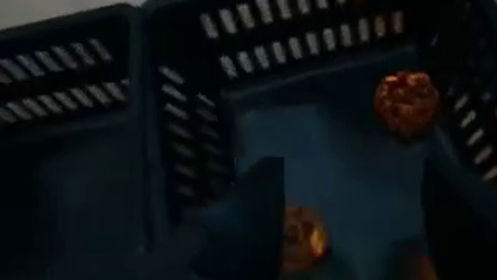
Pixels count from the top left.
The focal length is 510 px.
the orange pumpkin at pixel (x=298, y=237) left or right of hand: left
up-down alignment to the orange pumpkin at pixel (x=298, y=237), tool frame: 2in down
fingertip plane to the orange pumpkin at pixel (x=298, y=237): 2in
